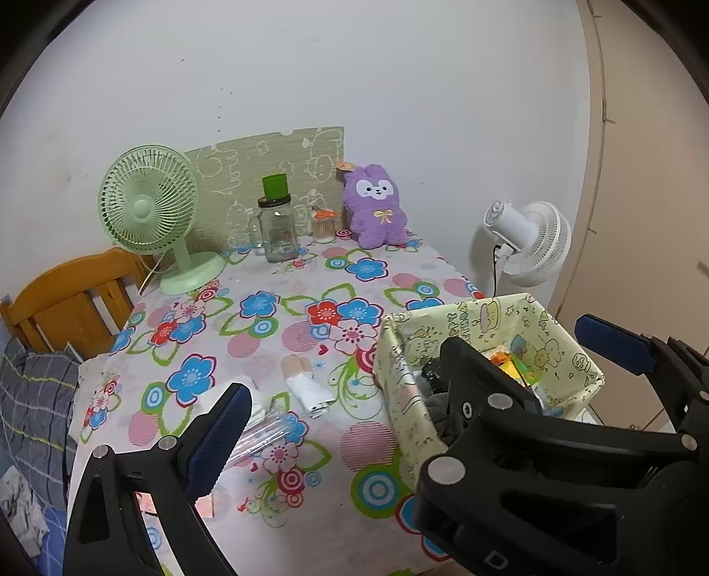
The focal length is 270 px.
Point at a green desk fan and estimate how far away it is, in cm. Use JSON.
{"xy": [151, 208], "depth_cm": 34.8}
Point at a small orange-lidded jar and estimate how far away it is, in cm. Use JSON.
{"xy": [324, 226], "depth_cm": 62.4}
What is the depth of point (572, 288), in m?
0.997
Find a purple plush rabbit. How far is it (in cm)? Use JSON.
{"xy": [377, 208], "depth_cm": 58.8}
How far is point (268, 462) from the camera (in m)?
0.238
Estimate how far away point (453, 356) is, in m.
0.098
